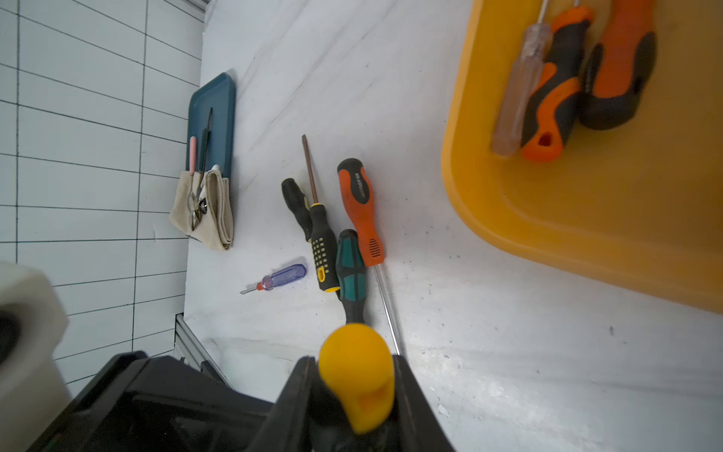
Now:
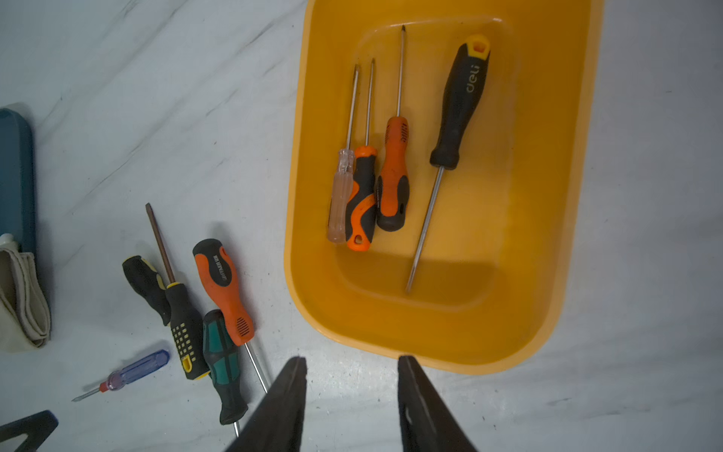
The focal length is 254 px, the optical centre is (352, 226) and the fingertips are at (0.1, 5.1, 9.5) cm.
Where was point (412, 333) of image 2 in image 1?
[637, 264]
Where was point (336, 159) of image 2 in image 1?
[519, 43]
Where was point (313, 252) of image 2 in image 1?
[473, 164]
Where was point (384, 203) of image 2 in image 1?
[602, 81]
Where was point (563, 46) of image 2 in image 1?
out of view
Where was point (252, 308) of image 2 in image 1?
[383, 235]
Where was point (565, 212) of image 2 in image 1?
out of view
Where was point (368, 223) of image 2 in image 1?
[565, 116]
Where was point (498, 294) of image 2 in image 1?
out of view
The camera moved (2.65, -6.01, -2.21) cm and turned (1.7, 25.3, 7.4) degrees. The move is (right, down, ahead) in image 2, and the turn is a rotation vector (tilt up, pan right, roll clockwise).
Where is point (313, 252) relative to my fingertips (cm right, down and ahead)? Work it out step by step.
Match in image 1: (473, 164)
Lens distortion: small
Corrected for the turn = (473, 164) rotated by (-1.7, -25.3, -7.4) degrees = (345, 171)
Shift in y = 171 - 252 = -81 px
Pixels from centre = 171 - 226 = -55 px
Depth = (focal length × move down - pixels from centre × move ahead) / shift = (254 × (-6.01) - (-55) × (-2.21)) / (-81) = (-1526.54 - 121.55) / (-81) = -1648.09 / (-81) = 20.3 cm
Right of the camera = (x - centre x) × depth / focal length = (313 - 352) × 20.3 / 254 = -3.1 cm
Down from the camera = (y - centre y) × depth / focal length = (252 - 226) × 20.3 / 254 = 2.1 cm
From the fingertips = (right, down, depth) - fingertips = (-3.1, 2.1, 20.3) - (0.1, 5.1, 9.5) = (-3.2, -3.0, 10.8) cm
If I closed now, would that point be between the fingertips? no
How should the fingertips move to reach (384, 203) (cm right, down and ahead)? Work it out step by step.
Match in image 1: (602, 81)
Lens distortion: small
Corrected for the turn = (602, 81) rotated by (-1.7, -25.3, -7.4) degrees = (425, 106)
Shift in y = 106 - 203 = -97 px
Pixels from centre = 106 - 226 = -120 px
Depth = (focal length × move down - pixels from centre × move ahead) / shift = (254 × (-6.01) - (-120) × (-2.21)) / (-97) = (-1526.54 - 265.2) / (-97) = -1791.74 / (-97) = 18.5 cm
Right of the camera ≈ 2.3 cm
Down from the camera ≈ -1.5 cm
From the fingertips = (right, down, depth) - fingertips = (2.3, -1.5, 18.5) - (0.1, 5.1, 9.5) = (2.2, -6.6, 9.0) cm
If I closed now, would that point be between the fingertips? no
